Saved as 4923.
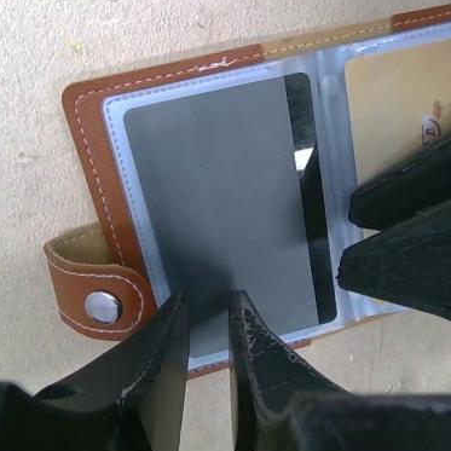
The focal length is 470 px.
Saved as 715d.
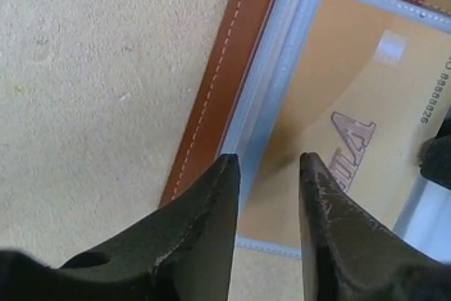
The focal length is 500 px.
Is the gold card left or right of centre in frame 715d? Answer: right
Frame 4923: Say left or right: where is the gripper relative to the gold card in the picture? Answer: left
